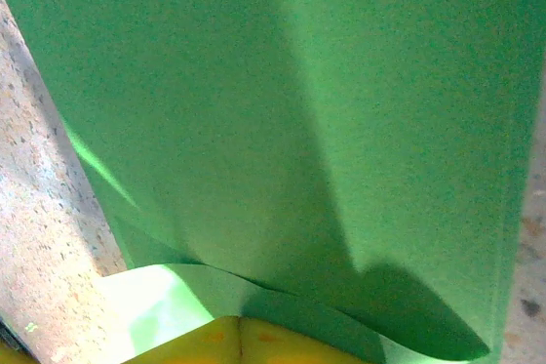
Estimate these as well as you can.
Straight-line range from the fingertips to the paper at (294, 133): 5.6 centimeters.
